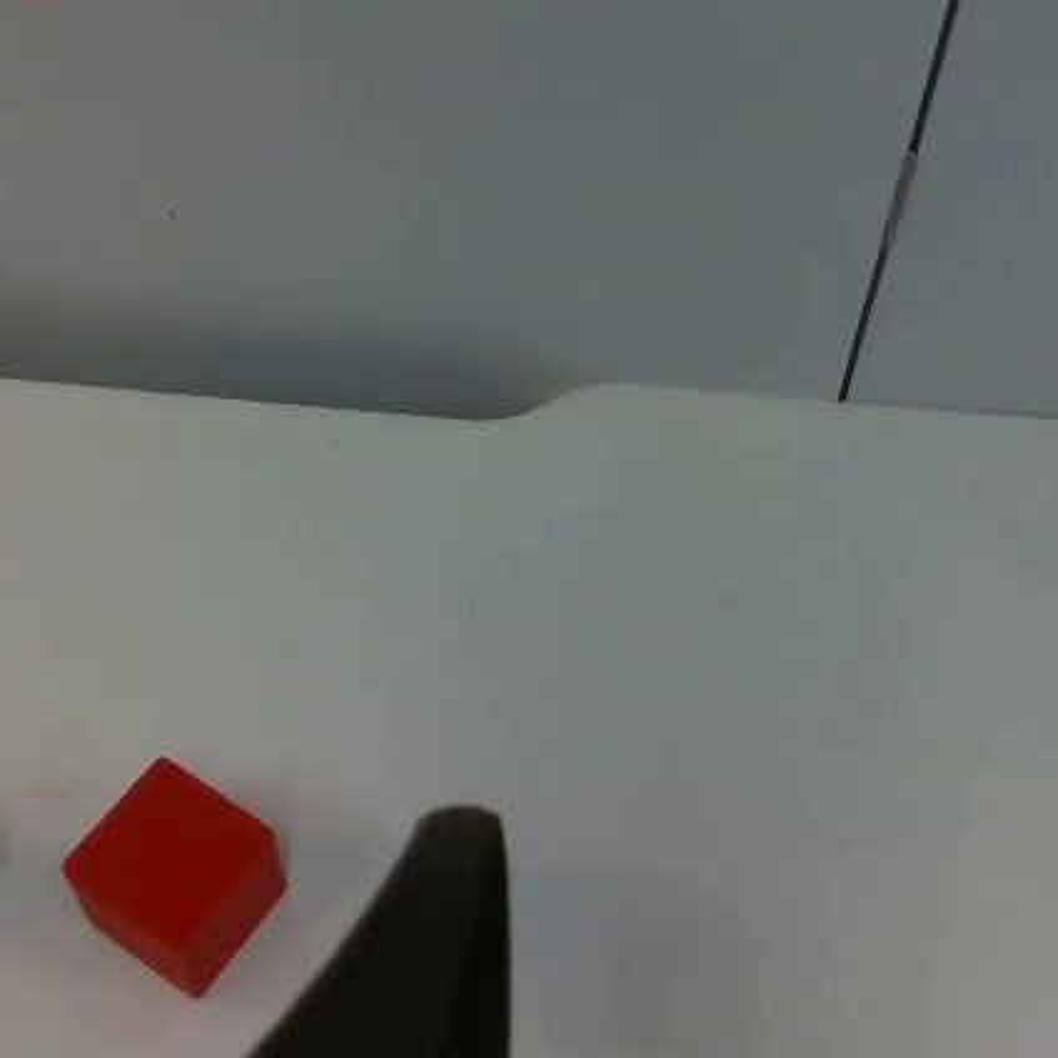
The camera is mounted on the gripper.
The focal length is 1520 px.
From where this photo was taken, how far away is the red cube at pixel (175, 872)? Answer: 48.6cm
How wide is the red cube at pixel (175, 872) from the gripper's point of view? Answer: 6.2cm
